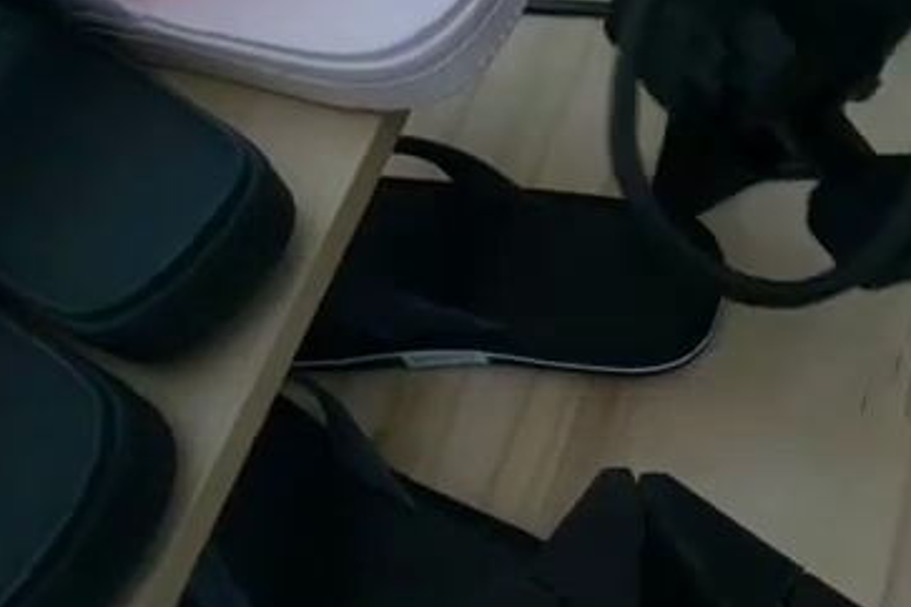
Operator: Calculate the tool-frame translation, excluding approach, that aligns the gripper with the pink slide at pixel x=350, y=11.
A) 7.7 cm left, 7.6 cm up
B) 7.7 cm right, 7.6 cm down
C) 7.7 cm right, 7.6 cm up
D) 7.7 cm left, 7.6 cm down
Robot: A)
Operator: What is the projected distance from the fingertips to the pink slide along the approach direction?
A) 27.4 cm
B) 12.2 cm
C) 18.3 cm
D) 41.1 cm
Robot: C)
